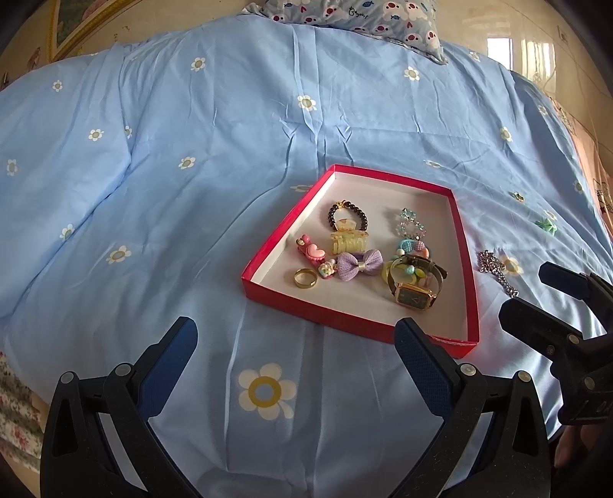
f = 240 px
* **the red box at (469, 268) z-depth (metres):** 0.199
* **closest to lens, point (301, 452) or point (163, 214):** point (301, 452)
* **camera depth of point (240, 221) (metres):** 0.302
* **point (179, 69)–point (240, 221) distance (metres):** 0.557
